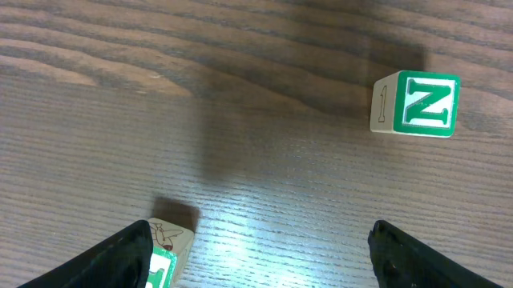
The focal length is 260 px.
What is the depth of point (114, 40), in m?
0.157
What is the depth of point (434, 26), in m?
0.147
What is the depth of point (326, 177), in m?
0.156
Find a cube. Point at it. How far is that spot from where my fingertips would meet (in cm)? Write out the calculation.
Where the fingertips would meet: pixel (256, 236), depth ≈ 9.5 cm
Cube: pixel (415, 96), depth ≈ 12.1 cm
Forward = object depth - fingertip depth = 12.1 - 9.5 = 2.6 cm
Right of the fingertips ≈ 7.4 cm
Down from the fingertips ≈ -5.6 cm
Straight-line distance = √(forward² + right² + down²) = √(2.6² + 7.4² + (-5.6)²) = 9.6 cm
